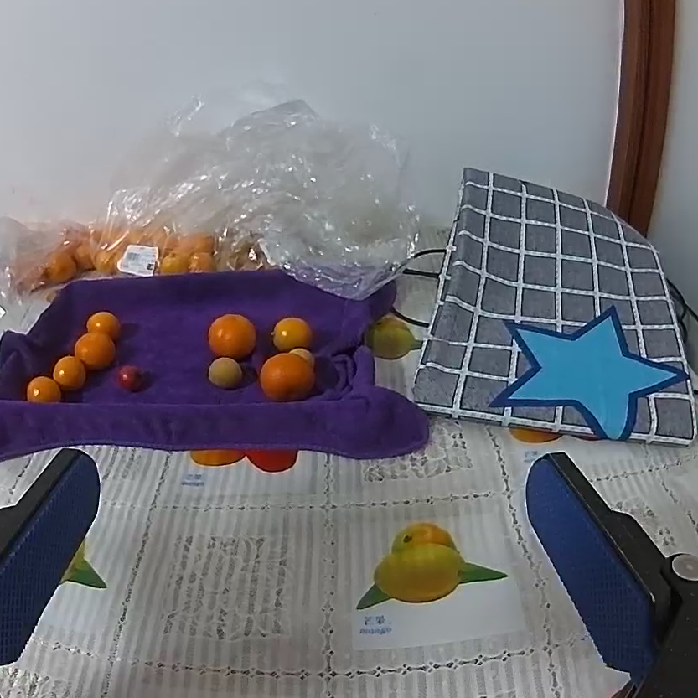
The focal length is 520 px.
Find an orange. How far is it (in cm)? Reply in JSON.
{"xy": [286, 379], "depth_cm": 39.4}
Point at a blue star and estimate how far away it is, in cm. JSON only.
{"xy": [589, 371], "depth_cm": 37.9}
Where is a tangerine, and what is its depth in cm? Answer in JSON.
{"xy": [95, 348], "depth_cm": 45.2}
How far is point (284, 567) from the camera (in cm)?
29.1
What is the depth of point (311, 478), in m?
0.35
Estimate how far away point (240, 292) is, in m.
0.54
